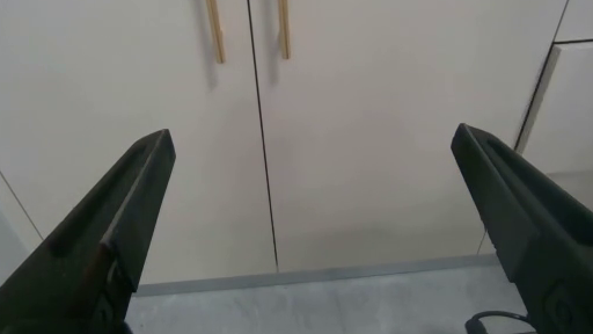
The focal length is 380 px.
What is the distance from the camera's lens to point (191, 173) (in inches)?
21.92

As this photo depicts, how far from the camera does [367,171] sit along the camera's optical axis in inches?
23.06

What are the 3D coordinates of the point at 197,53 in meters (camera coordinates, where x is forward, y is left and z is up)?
(0.447, 0.119, 0.136)

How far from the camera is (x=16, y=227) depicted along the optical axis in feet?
1.933

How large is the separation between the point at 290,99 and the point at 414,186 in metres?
0.259

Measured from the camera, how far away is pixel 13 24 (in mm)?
407

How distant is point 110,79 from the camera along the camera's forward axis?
45.6 cm

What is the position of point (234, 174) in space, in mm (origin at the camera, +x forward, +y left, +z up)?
(566, 94, -10)

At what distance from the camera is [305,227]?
65.3 cm

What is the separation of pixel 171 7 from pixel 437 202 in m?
0.498

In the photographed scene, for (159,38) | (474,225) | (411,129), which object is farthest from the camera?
(474,225)

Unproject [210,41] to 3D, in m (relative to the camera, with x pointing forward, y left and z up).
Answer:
(0.440, 0.102, 0.149)

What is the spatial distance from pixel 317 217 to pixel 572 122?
40.9cm

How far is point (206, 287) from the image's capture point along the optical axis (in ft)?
2.582

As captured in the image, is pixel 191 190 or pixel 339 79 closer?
pixel 339 79

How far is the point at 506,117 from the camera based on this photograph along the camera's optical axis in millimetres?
551

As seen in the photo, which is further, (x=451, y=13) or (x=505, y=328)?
(x=505, y=328)

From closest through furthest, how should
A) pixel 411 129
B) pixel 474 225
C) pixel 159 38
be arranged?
pixel 159 38 < pixel 411 129 < pixel 474 225

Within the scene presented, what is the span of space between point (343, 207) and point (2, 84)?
1.641 ft

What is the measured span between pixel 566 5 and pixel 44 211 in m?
0.773

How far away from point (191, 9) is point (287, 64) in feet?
0.419

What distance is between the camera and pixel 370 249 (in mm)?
703

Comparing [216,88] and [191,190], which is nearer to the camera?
[216,88]
